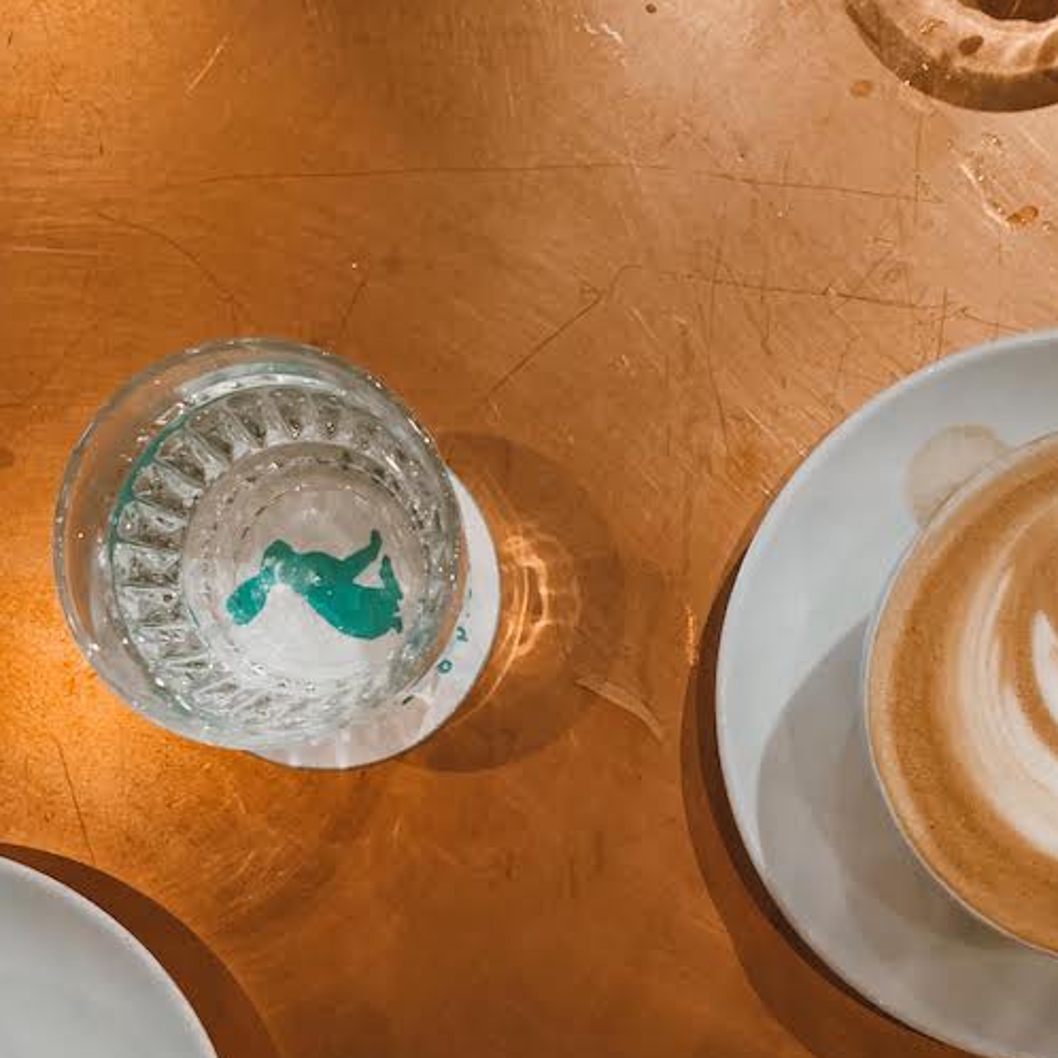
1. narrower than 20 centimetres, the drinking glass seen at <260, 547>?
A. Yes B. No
A
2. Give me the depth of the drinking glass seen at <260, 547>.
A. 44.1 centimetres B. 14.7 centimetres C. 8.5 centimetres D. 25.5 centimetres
A
